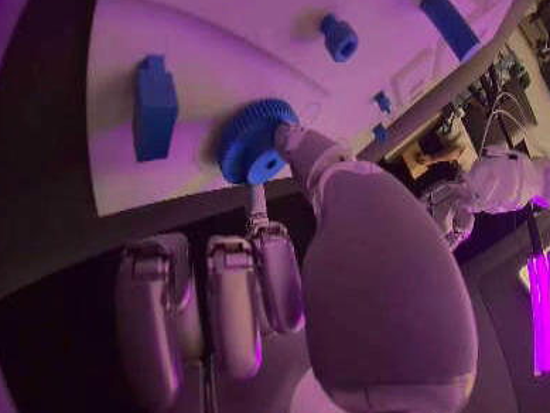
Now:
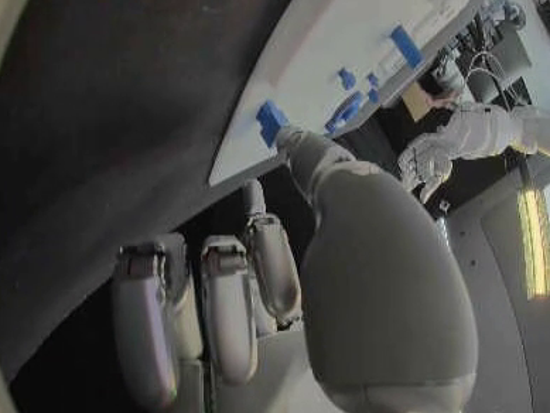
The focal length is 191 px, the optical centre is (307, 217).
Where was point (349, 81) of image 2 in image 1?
[345, 39]
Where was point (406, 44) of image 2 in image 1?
[446, 16]
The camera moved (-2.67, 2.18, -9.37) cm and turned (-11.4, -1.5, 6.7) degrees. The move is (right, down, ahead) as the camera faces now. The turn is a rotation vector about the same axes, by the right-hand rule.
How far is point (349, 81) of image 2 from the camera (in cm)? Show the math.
In image 1: (345, 39)
Lens distortion: too large to triangulate
Depth: about 14.4 cm
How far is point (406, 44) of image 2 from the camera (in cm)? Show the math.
In image 1: (446, 16)
Lens distortion: too large to triangulate
Depth: about 13.8 cm
